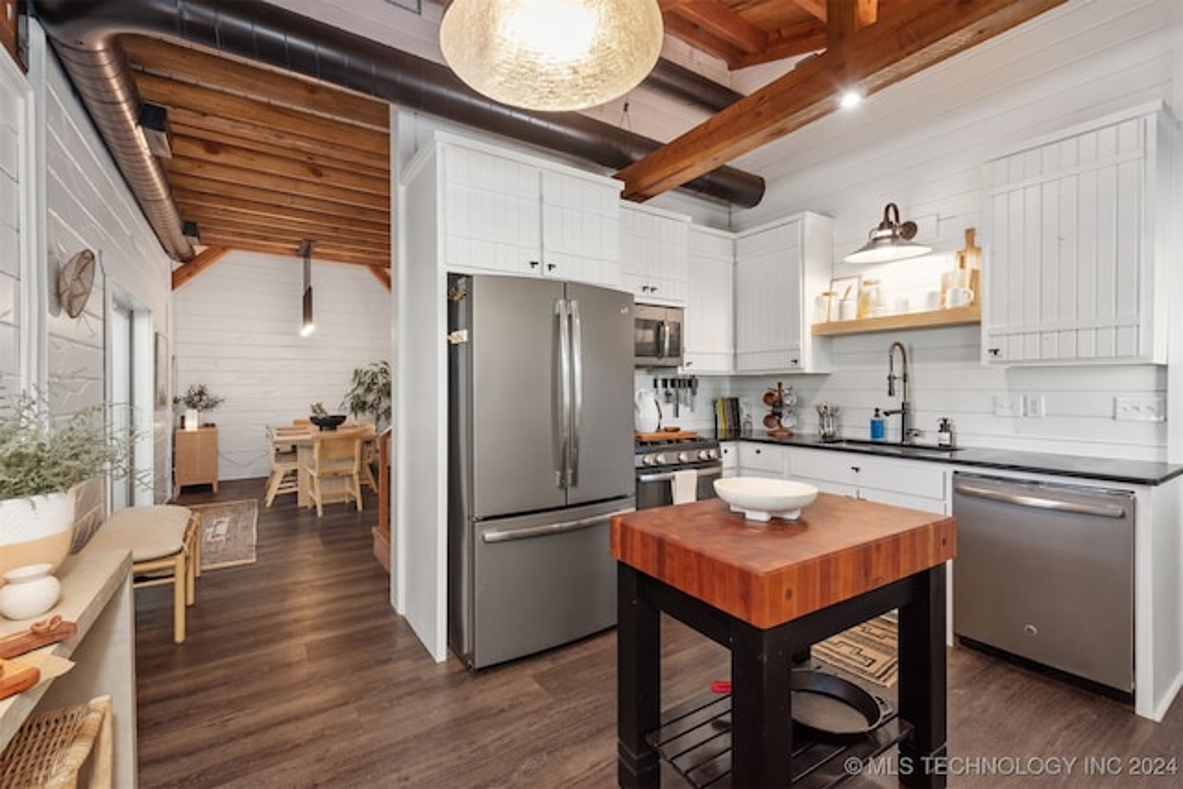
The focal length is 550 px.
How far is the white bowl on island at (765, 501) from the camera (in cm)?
162.6
